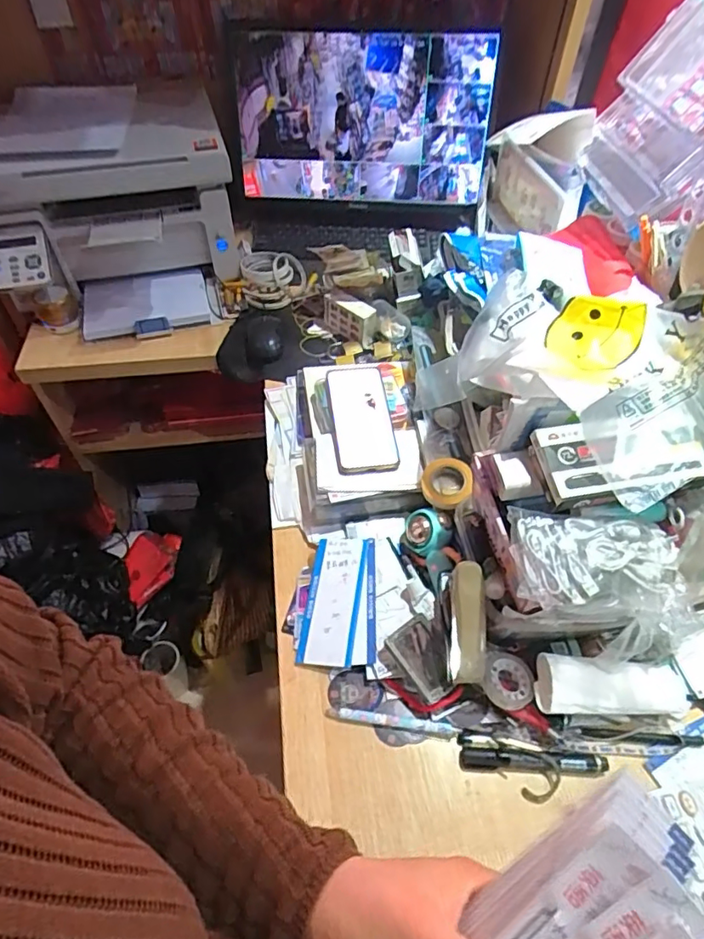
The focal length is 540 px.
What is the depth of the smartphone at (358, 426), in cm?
69.9
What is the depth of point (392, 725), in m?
0.543
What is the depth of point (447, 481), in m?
0.629
